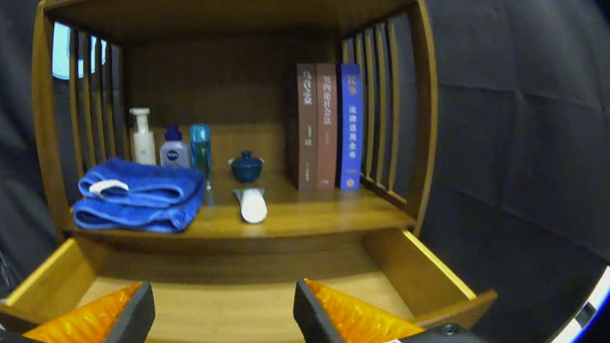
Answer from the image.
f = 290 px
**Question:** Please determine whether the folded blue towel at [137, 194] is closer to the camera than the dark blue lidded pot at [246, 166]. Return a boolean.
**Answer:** True

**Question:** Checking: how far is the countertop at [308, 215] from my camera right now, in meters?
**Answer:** Approximately 0.434 m.

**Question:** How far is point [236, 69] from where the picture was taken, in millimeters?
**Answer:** Approximately 619 mm.

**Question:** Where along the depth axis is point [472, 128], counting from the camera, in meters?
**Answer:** Approximately 0.863 m.

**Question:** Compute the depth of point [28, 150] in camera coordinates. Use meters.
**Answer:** Approximately 0.775 m.

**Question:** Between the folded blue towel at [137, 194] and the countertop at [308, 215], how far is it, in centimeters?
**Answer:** Approximately 25.2 cm.

